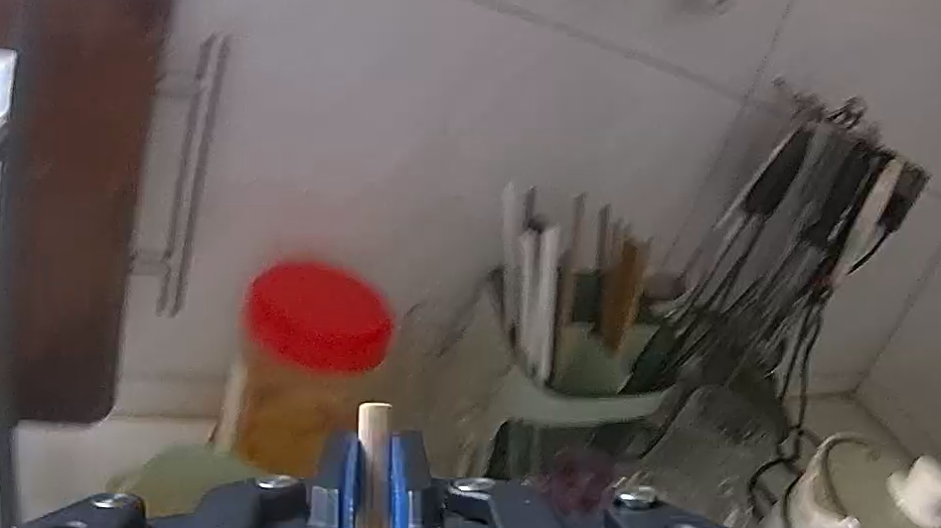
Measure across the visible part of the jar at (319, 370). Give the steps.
Actual size ~ 7.8 cm
Opposite edges: (241, 359), (370, 378)
Apparent size = sqrt((370 - 241)**2 + (378 - 359)**2) = 130 px
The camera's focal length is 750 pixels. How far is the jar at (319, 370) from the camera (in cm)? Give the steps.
Depth = focal length * actual size / apparent size = 750 * 7.8 / 130 = 45.0 cm
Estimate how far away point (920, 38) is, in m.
0.597
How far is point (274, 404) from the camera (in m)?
0.452
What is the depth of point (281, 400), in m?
0.447
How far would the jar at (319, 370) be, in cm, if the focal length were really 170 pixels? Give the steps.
Depth = focal length * actual size / apparent size = 170 * 7.8 / 130 = 10.2 cm
